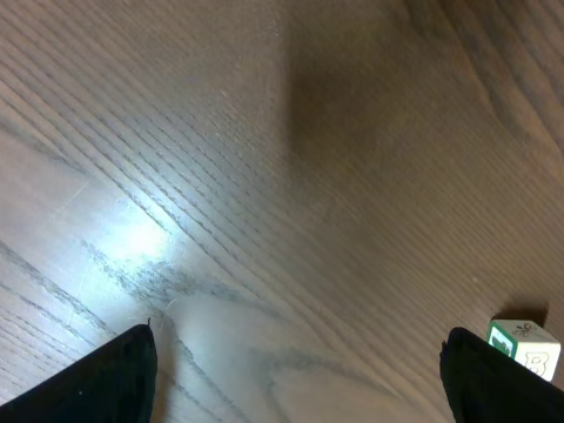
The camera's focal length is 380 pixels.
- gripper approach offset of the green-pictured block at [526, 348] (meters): 0.10
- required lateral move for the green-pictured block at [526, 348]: right
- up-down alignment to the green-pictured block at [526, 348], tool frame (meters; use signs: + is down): +0.11
